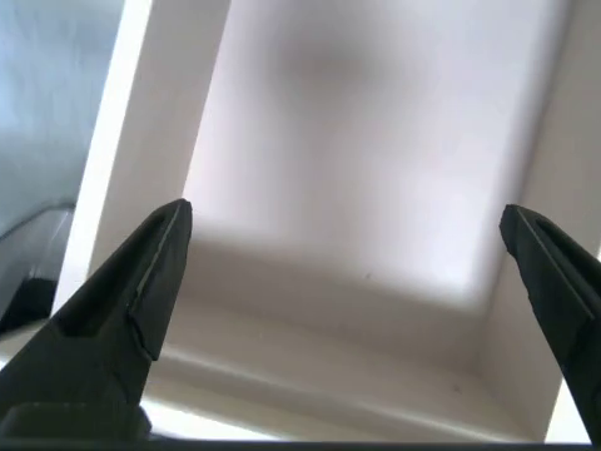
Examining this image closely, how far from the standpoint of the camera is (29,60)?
0.80 metres

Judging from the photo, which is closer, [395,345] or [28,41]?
[395,345]

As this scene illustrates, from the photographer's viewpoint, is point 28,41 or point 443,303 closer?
point 443,303

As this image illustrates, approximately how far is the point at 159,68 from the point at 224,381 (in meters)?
0.24

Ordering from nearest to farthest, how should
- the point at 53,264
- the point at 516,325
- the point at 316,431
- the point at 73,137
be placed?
the point at 316,431 < the point at 516,325 < the point at 53,264 < the point at 73,137

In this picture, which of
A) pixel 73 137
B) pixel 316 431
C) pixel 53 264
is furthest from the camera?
pixel 73 137

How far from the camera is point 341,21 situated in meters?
0.39

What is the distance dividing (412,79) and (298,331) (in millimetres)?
265

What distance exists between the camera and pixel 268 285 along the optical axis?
414 mm

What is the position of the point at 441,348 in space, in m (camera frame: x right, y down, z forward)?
(0.139, 0.121, 0.395)

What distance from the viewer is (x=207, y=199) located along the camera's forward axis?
0.42 metres

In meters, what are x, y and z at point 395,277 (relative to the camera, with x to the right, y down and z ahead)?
(0.094, 0.051, 0.399)

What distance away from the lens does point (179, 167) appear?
15.79 inches

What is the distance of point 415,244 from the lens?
396 mm

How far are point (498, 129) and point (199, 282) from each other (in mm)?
327

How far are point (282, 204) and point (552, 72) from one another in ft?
0.91

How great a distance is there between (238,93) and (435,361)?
327 mm

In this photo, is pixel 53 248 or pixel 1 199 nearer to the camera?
pixel 53 248

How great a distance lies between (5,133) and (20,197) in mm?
127

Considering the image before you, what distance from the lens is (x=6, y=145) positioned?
808 millimetres

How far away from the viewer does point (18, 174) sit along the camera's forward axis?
0.81 m

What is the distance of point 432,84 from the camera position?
0.38 m

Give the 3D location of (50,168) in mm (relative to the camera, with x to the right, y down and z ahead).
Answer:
(-471, -108, 795)
